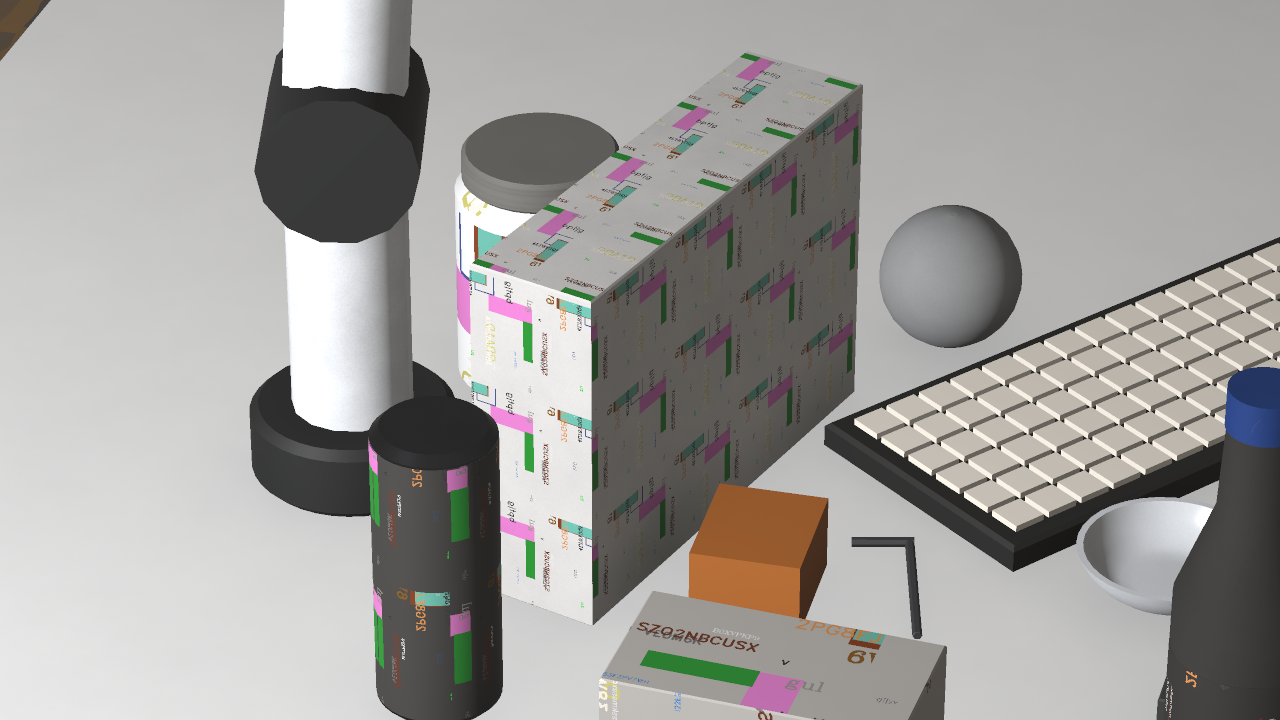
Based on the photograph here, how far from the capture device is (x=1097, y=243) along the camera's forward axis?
238.8 cm

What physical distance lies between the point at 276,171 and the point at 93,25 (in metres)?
0.515

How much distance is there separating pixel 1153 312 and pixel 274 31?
53.5 centimetres

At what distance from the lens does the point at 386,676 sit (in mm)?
2038

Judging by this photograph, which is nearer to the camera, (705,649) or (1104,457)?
(705,649)

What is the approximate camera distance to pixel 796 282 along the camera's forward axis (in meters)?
2.183

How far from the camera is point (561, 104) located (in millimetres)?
2508

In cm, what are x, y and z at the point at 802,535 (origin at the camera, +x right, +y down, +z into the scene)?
(7.0, 7.5, 210.3)

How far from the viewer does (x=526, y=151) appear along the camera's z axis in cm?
221.8

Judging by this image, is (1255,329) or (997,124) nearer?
(1255,329)

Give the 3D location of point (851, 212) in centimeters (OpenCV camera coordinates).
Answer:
(9.5, -6.6, 221.2)

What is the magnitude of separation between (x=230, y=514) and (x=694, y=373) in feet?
0.731

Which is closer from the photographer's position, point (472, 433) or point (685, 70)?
point (472, 433)

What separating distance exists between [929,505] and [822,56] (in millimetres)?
441

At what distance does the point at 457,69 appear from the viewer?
254.1 cm

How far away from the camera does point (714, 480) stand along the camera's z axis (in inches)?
85.35

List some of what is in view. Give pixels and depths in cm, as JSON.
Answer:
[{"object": "box", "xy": [669, 328], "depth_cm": 208.9}, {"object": "keyboard", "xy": [1077, 413], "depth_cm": 222.2}]

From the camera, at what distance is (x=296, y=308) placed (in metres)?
2.155
